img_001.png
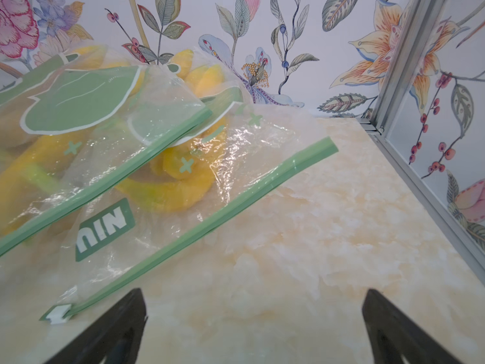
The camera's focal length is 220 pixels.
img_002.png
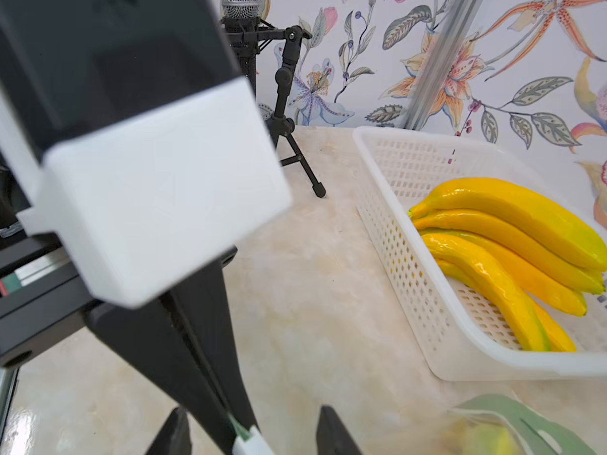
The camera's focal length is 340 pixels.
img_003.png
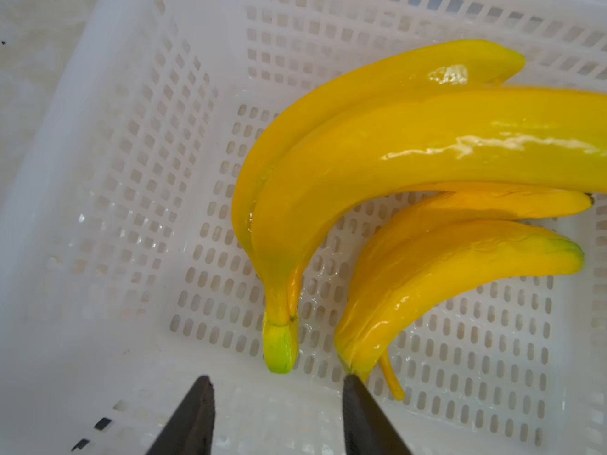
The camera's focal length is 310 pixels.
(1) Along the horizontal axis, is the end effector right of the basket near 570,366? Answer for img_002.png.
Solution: no
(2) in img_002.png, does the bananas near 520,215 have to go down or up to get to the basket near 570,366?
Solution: down
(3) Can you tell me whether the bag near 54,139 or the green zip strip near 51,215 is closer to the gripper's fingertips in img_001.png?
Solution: green zip strip
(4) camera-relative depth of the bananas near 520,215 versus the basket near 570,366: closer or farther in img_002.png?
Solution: farther
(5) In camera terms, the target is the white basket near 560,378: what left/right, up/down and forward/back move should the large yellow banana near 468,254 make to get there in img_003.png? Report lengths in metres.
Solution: right: 0.091, then down: 0.084, then forward: 0.046
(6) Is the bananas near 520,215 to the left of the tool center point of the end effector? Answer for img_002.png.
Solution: no
